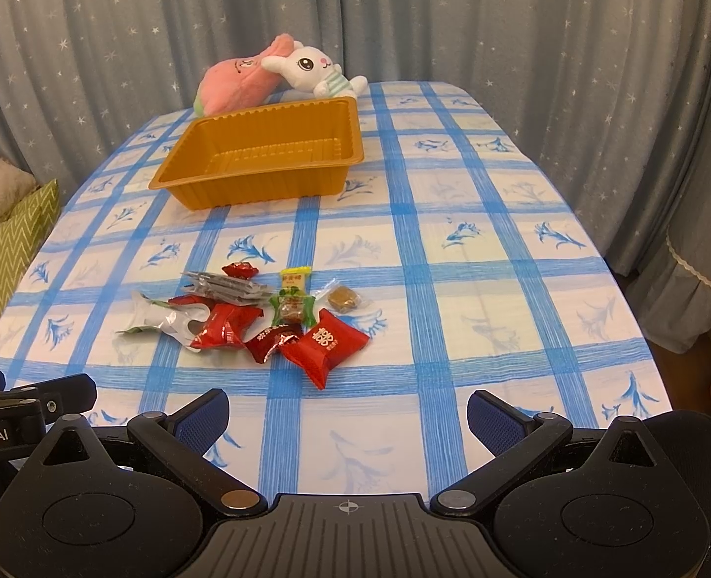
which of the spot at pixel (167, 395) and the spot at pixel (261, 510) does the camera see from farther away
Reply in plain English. Depth comparison of the spot at pixel (167, 395) and the spot at pixel (261, 510): the farther is the spot at pixel (167, 395).
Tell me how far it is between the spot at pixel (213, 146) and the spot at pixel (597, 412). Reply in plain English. The actual distance between the spot at pixel (213, 146) and the spot at pixel (597, 412) is close to 62.7 cm.
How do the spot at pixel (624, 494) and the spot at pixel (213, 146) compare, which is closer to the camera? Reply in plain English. Between the spot at pixel (624, 494) and the spot at pixel (213, 146), the lens is nearest to the spot at pixel (624, 494).
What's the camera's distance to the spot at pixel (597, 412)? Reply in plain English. The distance from the camera to the spot at pixel (597, 412) is 23.7 cm.
